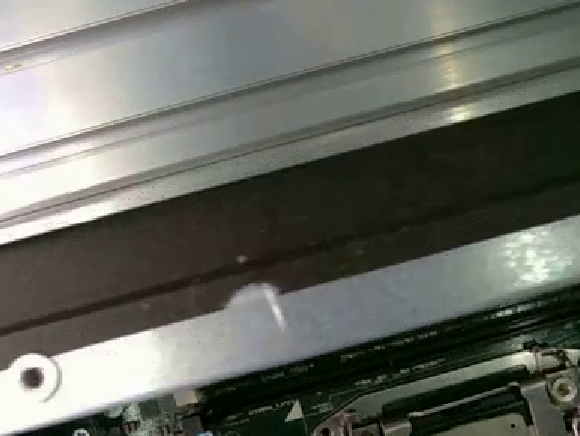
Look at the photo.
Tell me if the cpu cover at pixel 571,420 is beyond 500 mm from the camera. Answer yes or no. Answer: no
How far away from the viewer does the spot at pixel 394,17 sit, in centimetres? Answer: approx. 23.6 cm
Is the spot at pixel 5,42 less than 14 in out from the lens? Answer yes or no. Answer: yes
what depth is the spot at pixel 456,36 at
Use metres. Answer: approx. 0.238 m
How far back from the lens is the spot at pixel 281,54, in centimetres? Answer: approx. 23.3 cm
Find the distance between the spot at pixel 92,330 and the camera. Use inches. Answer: approx. 2.3 in
